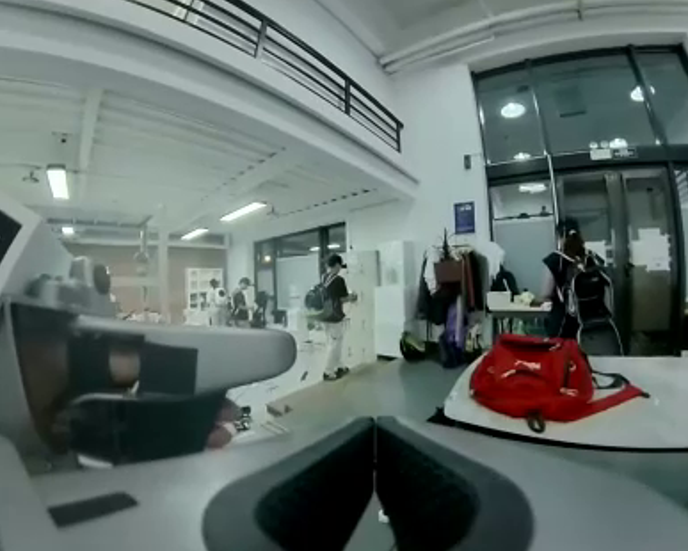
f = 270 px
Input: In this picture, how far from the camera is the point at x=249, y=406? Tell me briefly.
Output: Looking through the camera, the point at x=249, y=406 is about 8.7 ft away.
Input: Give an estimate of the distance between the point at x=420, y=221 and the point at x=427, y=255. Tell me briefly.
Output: As the crow flies, the point at x=420, y=221 to the point at x=427, y=255 is 2.3 ft.
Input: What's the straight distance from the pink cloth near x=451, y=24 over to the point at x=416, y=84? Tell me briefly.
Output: I can't spot any pink cloth.
